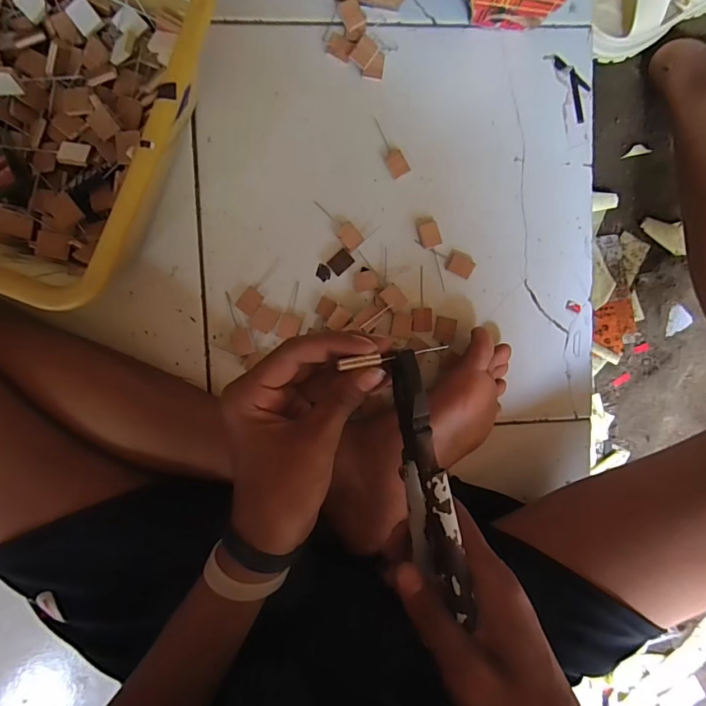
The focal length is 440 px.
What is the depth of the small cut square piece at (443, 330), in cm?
45.1
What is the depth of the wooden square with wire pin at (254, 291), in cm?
43.3
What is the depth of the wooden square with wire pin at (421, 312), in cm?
44.6
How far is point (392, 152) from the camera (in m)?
0.43
